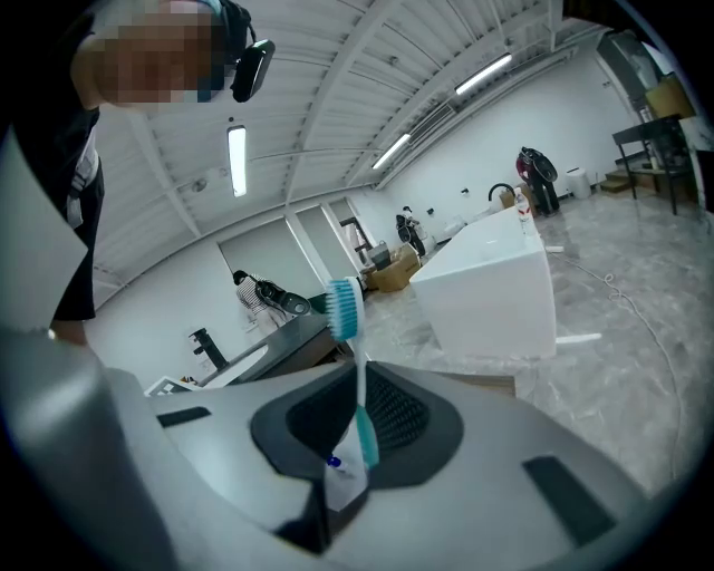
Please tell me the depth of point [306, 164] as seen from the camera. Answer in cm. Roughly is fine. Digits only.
272
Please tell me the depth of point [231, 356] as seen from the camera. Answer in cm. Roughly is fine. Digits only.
244
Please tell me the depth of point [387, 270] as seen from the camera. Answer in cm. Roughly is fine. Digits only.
288
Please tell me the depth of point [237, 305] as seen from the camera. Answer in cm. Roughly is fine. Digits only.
269
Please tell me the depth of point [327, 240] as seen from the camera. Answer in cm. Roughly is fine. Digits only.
401
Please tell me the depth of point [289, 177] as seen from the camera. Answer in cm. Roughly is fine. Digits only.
273
